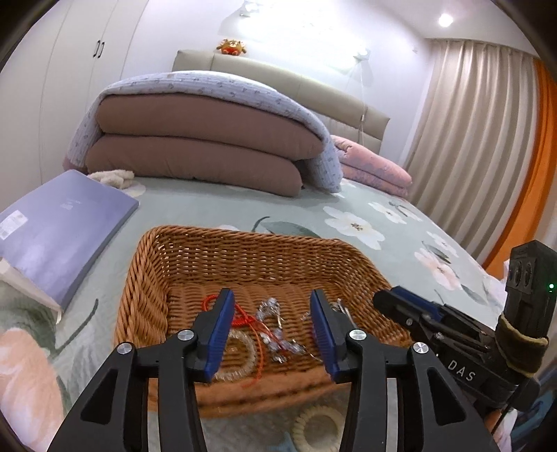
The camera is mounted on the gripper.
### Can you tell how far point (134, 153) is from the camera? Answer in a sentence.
The estimated depth of point (134, 153) from the camera is 410 millimetres.

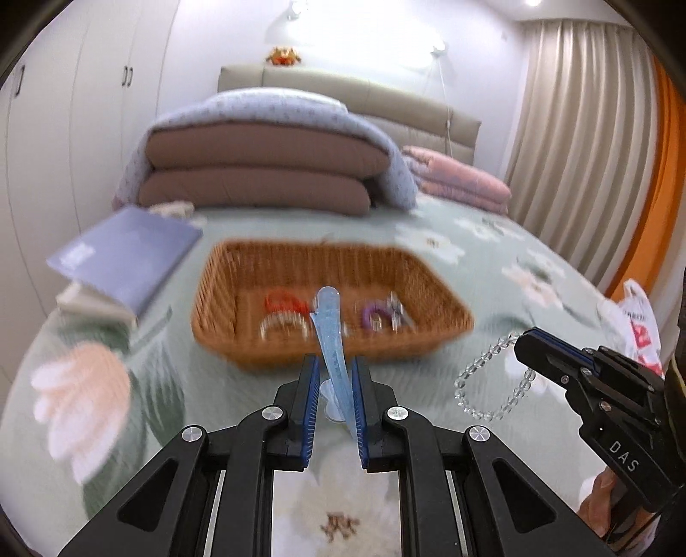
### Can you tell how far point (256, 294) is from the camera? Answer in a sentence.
The estimated depth of point (256, 294) from the camera is 327 millimetres.

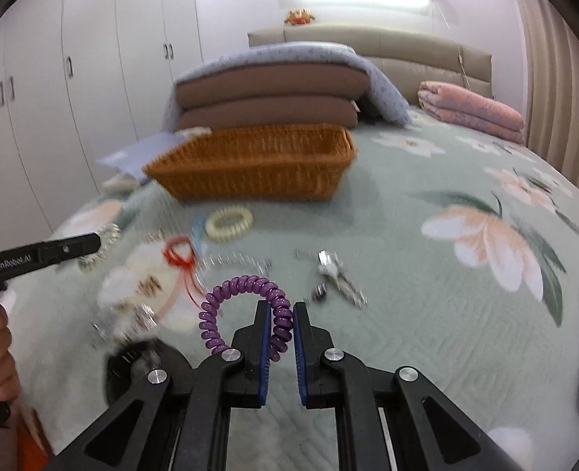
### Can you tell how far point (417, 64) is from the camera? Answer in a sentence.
The estimated depth of point (417, 64) from the camera is 1211 millimetres.

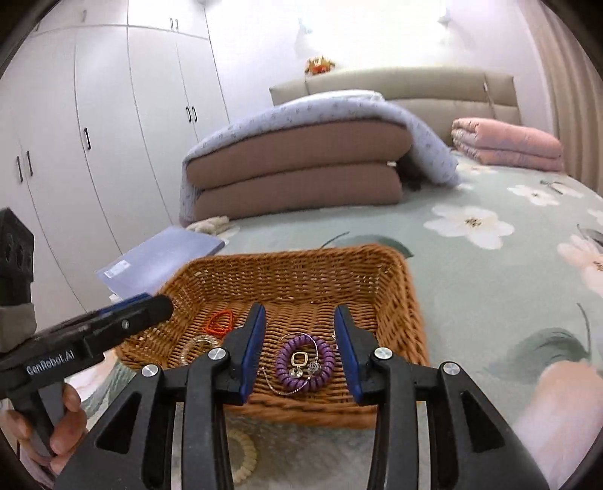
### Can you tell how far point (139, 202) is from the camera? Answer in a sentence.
The estimated depth of point (139, 202) from the camera is 1058 millimetres.

